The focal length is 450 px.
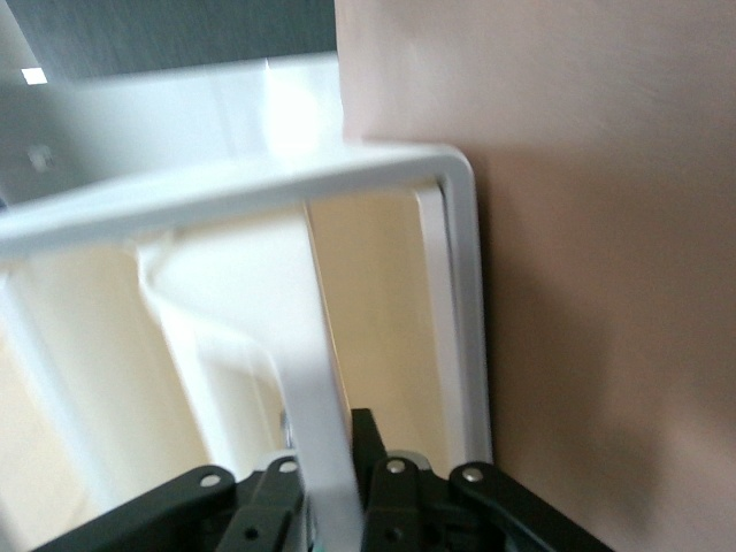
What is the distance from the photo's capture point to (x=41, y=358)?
0.713ft

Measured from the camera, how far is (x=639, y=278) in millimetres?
128

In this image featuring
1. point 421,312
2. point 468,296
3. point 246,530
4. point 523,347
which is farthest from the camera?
point 421,312

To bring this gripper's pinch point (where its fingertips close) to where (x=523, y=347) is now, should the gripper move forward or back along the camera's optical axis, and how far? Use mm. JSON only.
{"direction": "forward", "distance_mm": 44}

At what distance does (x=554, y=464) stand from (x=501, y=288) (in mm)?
84

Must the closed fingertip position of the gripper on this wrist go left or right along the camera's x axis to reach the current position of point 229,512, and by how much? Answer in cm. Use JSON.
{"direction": "left", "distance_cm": 2.4}

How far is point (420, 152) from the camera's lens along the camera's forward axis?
0.710 feet

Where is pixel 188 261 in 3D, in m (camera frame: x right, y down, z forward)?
(-0.075, -0.008, 0.181)

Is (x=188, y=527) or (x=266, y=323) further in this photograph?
(x=266, y=323)

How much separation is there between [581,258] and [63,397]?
0.836 feet

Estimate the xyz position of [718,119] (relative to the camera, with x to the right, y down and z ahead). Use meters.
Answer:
(0.076, -0.036, 0.097)

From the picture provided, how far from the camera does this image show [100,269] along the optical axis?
24.6cm

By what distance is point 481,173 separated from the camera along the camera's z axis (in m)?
0.221

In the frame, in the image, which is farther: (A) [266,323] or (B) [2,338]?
(B) [2,338]

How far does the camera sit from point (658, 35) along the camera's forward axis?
0.109 metres

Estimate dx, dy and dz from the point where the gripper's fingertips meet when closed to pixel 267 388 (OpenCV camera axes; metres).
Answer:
(-0.048, -0.003, 0.083)

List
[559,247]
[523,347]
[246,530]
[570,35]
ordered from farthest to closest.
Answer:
[523,347] > [559,247] > [570,35] > [246,530]

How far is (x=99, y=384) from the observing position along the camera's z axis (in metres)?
0.251

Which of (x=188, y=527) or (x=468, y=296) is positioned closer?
(x=188, y=527)

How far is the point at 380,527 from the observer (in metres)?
0.088

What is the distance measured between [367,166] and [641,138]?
0.112 meters

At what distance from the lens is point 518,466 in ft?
0.784

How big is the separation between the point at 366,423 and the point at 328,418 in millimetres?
35

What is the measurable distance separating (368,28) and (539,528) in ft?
1.371

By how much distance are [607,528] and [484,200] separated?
5.85 inches

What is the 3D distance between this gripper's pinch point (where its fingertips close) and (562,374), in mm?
92

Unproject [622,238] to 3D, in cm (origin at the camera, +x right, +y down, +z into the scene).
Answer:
(7.5, -1.3, 13.2)
